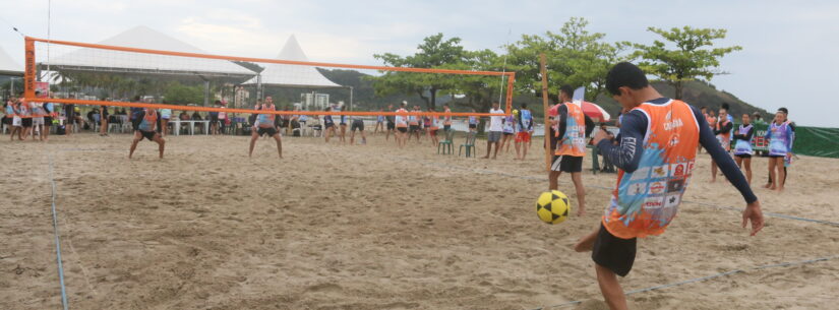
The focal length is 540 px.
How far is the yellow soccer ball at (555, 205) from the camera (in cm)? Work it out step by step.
Endpoints: (535, 206), (570, 206)
Physical size ≈ 25.7 cm
Size in pixels = 570 - 535 = 35 px
Depth = focal length * physical size / size in pixels = 540 * 25.7 / 35 = 396.5 cm
